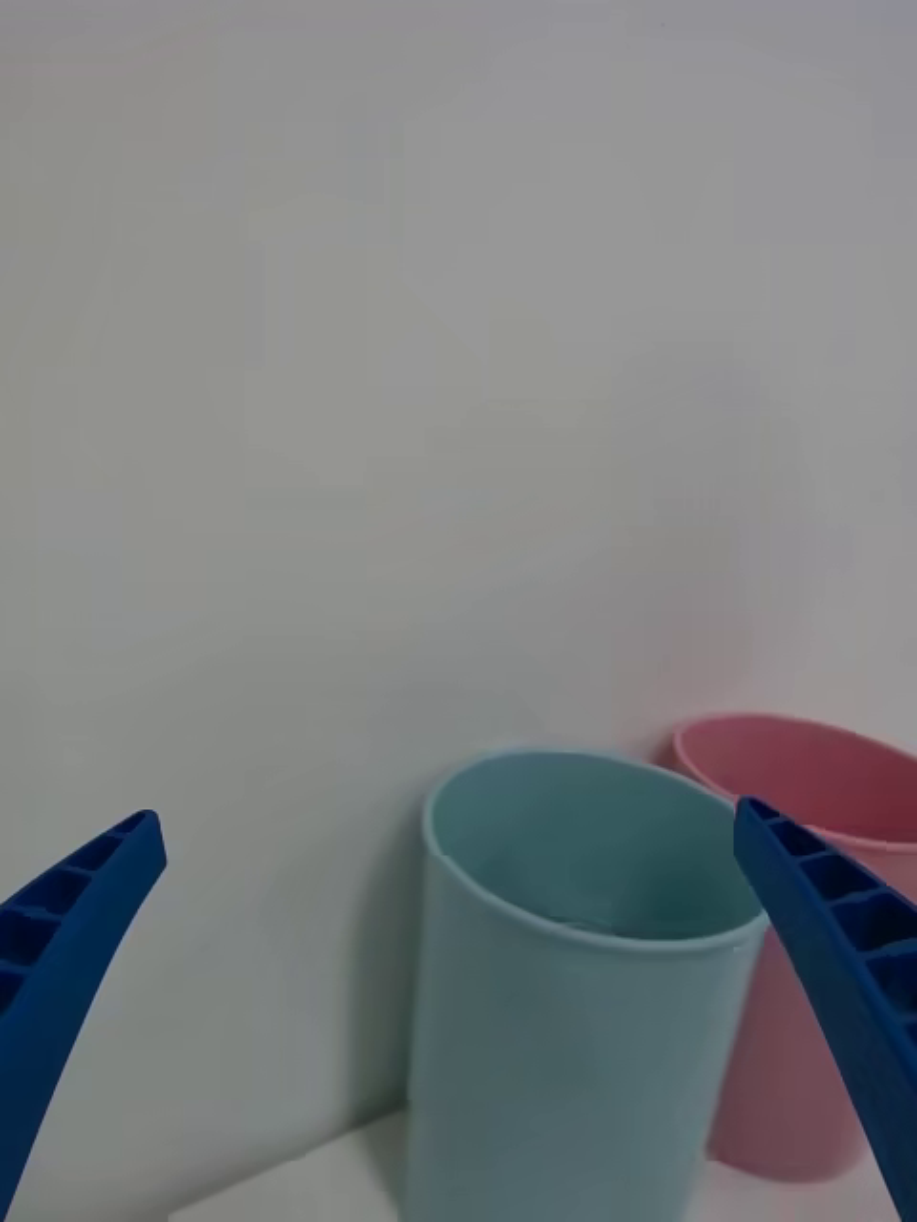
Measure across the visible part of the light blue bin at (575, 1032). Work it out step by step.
Actual span ≈ 14.1 cm
Edges: (417, 982), (744, 1001)
Apparent span = sqrt((744 - 417)^2 + (1001 - 982)^2) = 328 px
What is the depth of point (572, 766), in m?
0.426
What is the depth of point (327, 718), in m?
0.358
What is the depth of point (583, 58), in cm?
34.1
